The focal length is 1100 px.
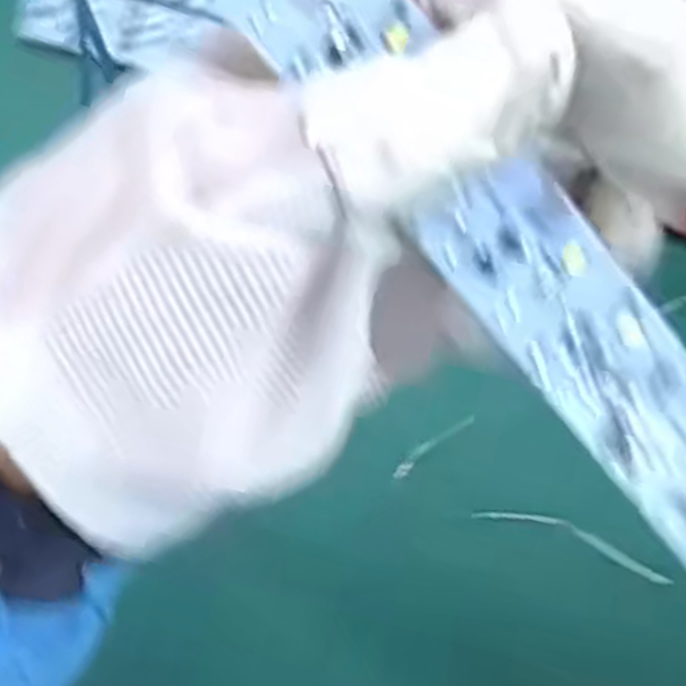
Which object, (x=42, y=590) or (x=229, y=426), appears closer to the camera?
(x=229, y=426)

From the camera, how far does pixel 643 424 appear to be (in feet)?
0.657

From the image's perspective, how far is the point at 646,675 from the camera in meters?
0.321

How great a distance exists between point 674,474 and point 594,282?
0.041 m

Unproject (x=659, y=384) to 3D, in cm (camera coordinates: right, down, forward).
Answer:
(5.6, 0.7, 19.8)

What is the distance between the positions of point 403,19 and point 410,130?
26 millimetres

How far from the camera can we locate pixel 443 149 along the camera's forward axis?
0.158 meters

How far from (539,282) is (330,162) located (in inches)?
1.93

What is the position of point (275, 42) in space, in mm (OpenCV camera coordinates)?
(-11, -48, 173)

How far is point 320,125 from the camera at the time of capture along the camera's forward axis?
0.159 meters

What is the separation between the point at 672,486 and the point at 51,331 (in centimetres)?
11.4

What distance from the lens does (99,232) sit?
0.168 m

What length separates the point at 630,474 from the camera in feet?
0.665

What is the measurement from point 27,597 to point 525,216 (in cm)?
12.3

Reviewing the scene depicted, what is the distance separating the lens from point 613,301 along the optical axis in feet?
0.633

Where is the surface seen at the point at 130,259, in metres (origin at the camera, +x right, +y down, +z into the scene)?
(-0.032, -0.013, 0.167)

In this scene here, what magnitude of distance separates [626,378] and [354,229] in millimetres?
62

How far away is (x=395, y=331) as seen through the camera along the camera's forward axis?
0.211 m

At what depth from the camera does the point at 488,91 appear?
154 millimetres
